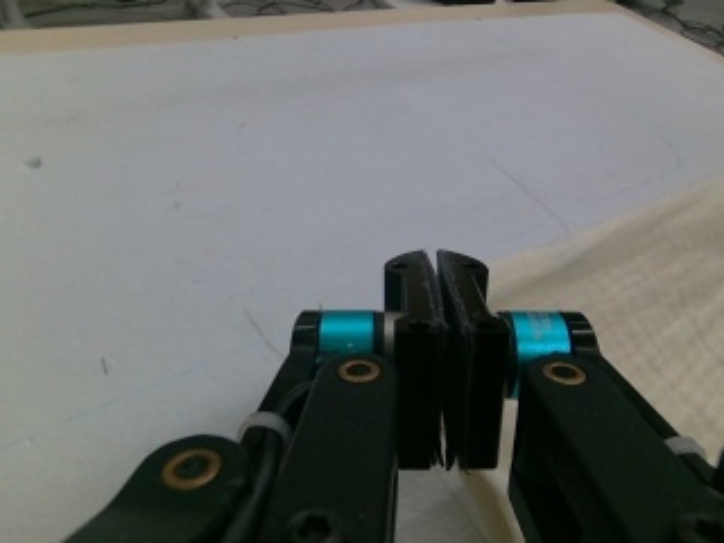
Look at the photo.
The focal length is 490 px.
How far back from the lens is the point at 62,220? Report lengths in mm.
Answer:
It's 177 mm away.
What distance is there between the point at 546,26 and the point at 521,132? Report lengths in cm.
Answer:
I'd say 19.6 cm.
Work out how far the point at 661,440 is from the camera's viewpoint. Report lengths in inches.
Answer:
Somewhere near 2.2 in.
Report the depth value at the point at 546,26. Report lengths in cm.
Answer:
Depth: 40.5 cm.
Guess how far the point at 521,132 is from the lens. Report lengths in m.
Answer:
Roughly 0.272 m from the viewpoint.
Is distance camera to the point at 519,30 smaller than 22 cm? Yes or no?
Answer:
no
